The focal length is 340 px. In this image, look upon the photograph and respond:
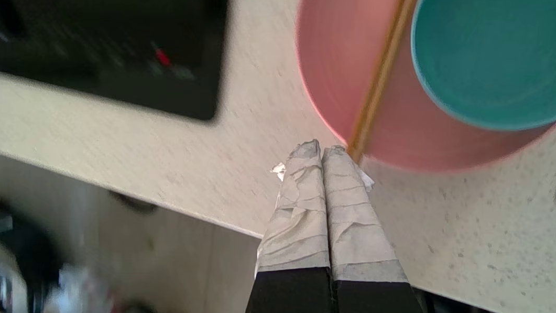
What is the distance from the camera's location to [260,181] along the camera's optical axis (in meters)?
0.330

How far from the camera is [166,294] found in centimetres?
139.7

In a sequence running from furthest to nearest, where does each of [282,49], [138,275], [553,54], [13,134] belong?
1. [138,275]
2. [13,134]
3. [282,49]
4. [553,54]

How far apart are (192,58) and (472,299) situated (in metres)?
0.330

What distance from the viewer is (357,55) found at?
275mm

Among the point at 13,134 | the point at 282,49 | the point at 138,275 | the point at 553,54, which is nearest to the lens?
the point at 553,54

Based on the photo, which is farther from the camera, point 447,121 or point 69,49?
point 69,49

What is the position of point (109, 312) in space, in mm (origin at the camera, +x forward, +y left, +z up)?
(1470, 744, -689)

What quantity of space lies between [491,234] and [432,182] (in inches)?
2.46

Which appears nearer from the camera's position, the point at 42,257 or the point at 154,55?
the point at 154,55

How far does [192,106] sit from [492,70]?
0.832 feet

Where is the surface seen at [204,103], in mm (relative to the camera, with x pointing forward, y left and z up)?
(328, 71, 50)

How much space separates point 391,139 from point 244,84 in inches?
5.53

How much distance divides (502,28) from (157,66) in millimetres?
292

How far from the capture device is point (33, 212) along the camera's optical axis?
1.574m

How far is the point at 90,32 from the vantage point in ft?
1.163

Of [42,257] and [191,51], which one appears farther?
[42,257]

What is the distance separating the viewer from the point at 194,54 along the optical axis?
0.322 meters

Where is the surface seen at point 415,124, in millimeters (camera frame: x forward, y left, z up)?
(269, -108, 25)

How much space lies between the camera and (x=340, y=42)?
0.896 feet

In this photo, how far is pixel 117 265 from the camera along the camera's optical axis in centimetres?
145.6

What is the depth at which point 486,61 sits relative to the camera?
0.792 ft

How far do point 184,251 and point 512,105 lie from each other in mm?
1312
